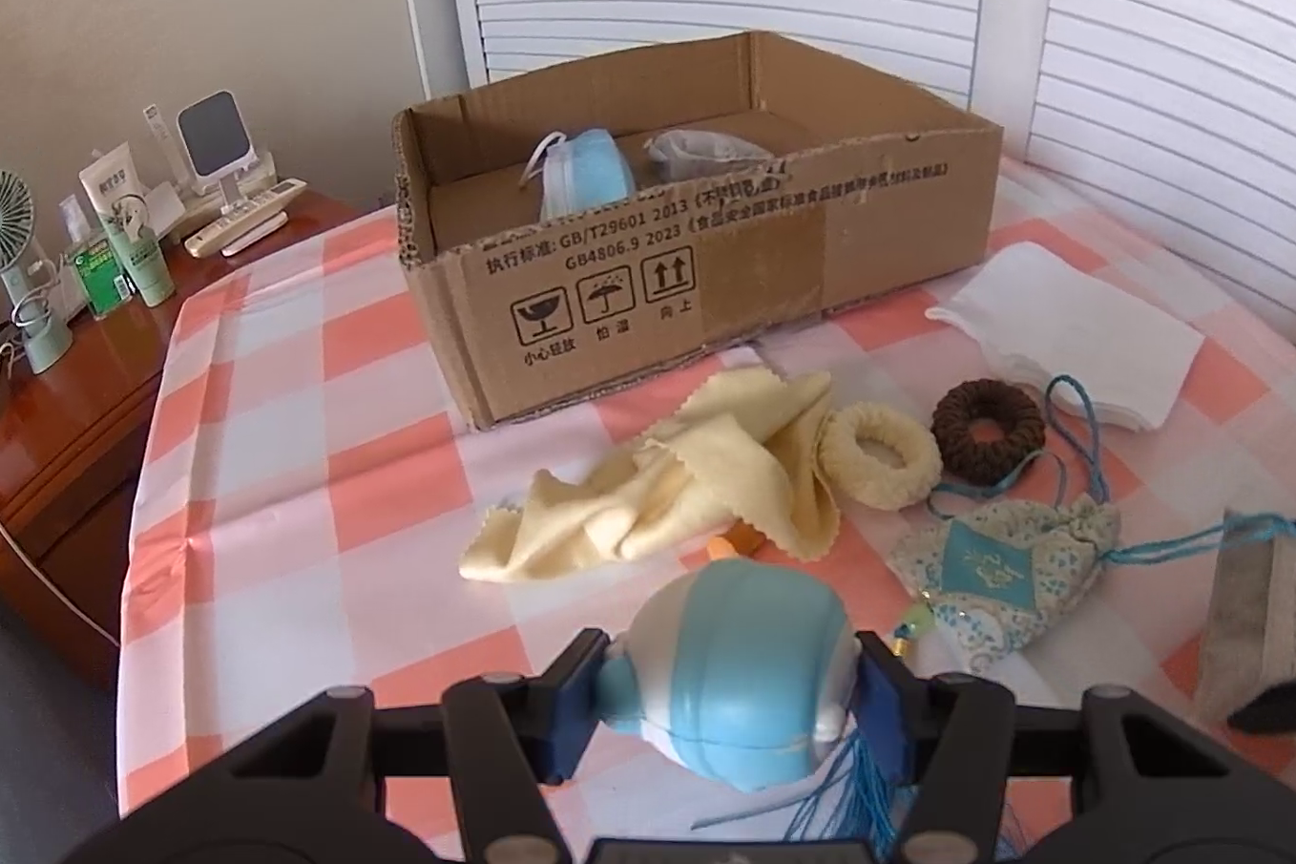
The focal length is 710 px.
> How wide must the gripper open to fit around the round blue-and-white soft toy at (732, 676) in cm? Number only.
4.4
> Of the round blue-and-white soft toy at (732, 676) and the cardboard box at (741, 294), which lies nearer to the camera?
round blue-and-white soft toy
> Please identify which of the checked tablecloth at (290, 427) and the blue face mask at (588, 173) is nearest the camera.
checked tablecloth
